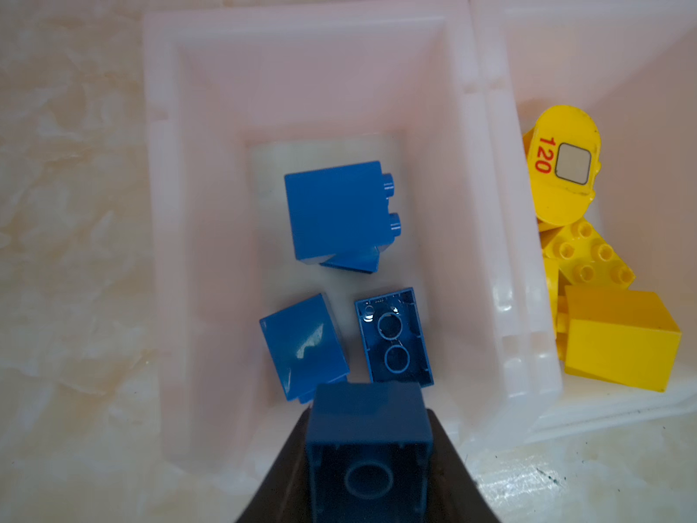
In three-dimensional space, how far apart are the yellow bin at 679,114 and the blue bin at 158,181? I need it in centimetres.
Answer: 23.3 cm
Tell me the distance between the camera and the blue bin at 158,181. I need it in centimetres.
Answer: 10.4 cm
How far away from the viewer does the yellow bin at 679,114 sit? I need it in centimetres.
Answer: 13.1 cm
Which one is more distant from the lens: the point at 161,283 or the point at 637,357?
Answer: the point at 637,357
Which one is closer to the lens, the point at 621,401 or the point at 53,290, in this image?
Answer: the point at 621,401
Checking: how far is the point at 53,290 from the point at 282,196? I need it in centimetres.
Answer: 13.8 cm
